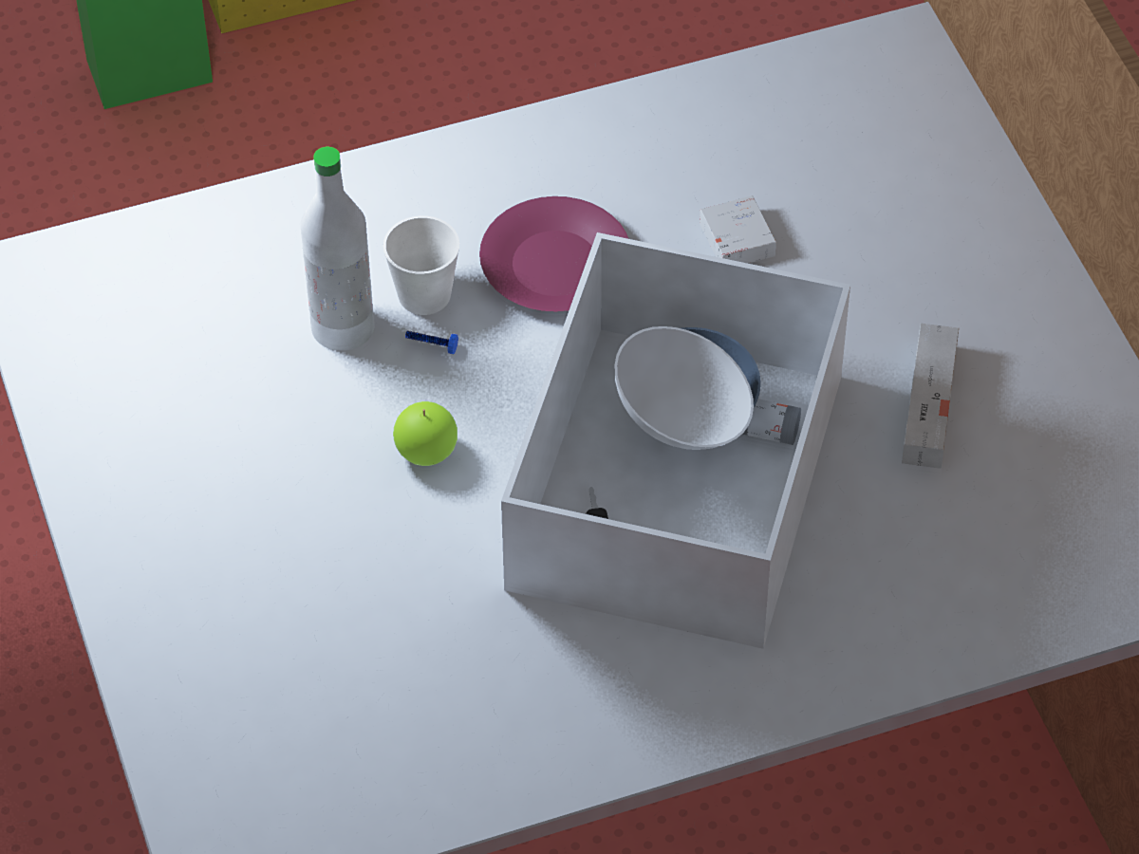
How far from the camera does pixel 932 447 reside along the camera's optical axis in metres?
3.718

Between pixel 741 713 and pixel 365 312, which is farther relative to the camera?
pixel 365 312

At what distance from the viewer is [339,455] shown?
12.335ft

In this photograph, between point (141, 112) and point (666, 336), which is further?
point (141, 112)

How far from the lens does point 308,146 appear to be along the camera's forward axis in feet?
17.131

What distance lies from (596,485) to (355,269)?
0.376 m

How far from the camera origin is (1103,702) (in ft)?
14.061

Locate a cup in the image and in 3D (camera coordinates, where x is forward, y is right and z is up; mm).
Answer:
(422, 262), at (3909, -177, 199)

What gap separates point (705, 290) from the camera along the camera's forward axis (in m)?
3.761

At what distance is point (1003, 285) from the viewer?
12.842 ft

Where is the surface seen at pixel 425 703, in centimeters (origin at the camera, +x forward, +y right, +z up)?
(355.1, -15.8, -30.4)

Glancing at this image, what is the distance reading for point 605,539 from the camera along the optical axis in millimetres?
3511

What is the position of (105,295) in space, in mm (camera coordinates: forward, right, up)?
(3910, -561, 159)

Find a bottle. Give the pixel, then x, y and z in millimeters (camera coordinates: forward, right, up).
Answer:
(774, 421), at (3734, 237, 6)

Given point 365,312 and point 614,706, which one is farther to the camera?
point 365,312

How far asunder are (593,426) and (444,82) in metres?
1.645

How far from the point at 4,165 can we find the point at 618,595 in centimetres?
197.2

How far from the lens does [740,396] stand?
369.7 centimetres

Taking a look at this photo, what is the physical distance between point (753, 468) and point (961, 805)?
925 mm
